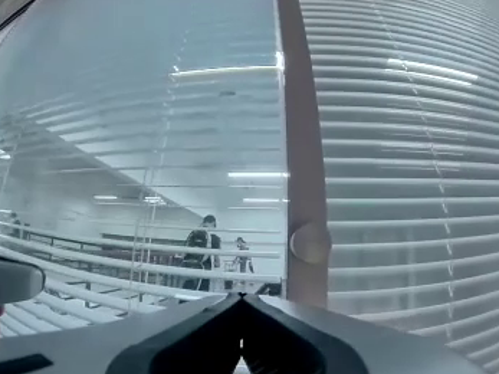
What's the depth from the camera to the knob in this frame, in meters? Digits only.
0.174
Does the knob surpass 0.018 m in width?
yes
